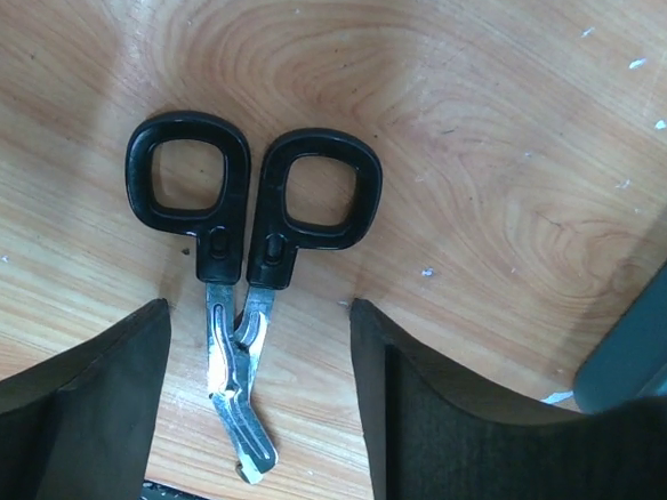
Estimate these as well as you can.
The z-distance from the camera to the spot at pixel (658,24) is twelve centimetres.
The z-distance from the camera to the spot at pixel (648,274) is fifteen centimetres.
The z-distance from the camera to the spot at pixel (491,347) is seventeen centimetres.
